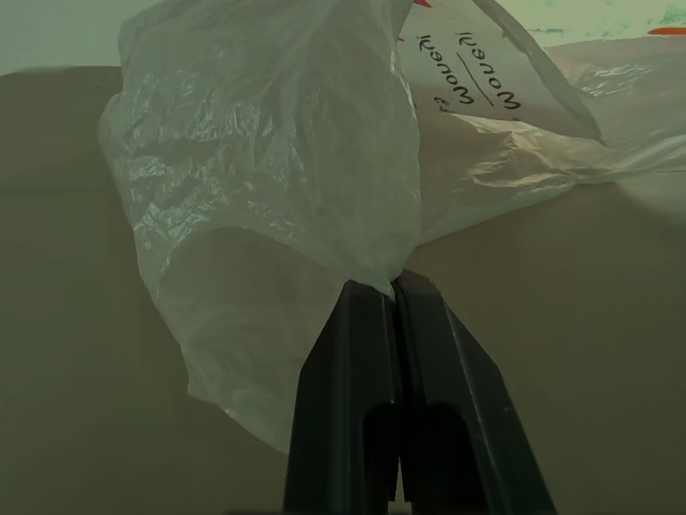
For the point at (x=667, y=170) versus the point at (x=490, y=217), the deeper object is the point at (x=667, y=170).
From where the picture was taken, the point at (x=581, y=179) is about 22.0 centimetres away.
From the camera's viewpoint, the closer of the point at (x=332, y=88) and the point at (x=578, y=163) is the point at (x=332, y=88).
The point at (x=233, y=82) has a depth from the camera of 10.9 centimetres.
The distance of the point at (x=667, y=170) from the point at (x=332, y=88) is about 23.1 centimetres.
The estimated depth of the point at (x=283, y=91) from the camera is 9.7 centimetres.
